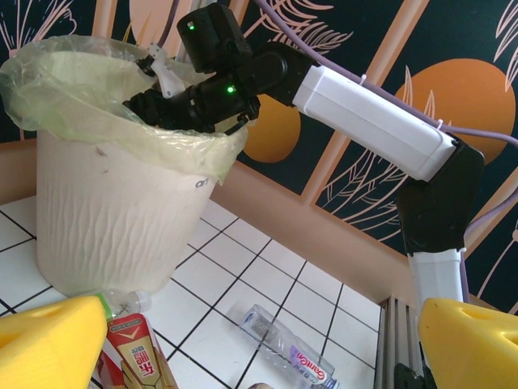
**If you push the red-labelled bottle at (133, 352) sideways from its left side, as seen from the camera, does it move toward the gripper or away from the gripper?**
toward the gripper

**If this photo were rotated a quarter turn anticlockwise, which part would the red-labelled bottle at (133, 352) end up in, top or bottom?**
bottom

